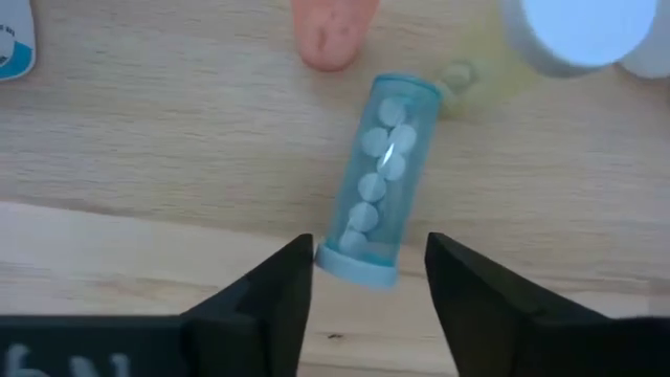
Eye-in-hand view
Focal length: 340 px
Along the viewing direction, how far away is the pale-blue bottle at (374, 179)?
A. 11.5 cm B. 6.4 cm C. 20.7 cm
A.
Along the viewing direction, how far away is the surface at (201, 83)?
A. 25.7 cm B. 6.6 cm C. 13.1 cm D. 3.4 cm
A.
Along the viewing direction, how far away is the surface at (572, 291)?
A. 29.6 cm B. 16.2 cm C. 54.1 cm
A.
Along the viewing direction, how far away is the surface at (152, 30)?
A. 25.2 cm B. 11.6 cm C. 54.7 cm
A.
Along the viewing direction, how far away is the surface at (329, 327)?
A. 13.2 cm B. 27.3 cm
B.
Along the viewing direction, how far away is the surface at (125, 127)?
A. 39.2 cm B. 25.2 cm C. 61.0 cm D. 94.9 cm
B.
